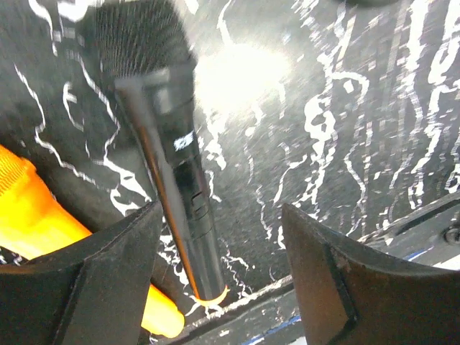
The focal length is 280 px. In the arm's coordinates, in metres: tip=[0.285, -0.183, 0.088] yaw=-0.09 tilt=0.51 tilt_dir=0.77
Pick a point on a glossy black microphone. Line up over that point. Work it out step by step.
Glossy black microphone: at (146, 55)
Spot straight below the gripper: (200, 175)
Error right in the image ≈ -0.027 m
Error up in the image ≈ 0.074 m
Image right, in the arm's axes = (cos(yaw), sin(yaw)) = (cos(-0.09), sin(-0.09)) = (0.996, -0.090)
Image up, in the arm's axes = (-sin(yaw), cos(yaw)) = (0.090, 0.996)
Move = error right · image right + error up · image up = -0.027 · (0.996, -0.090) + 0.074 · (0.090, 0.996) = (-0.020, 0.076) m
Target = tip + move = (0.285, -0.183) + (-0.020, 0.076) = (0.265, -0.107) m
Distance to move = √((-0.020)² + 0.076²) = 0.079 m
Already lined up (within 0.02 m)? 0.079 ≥ 0.02, so no
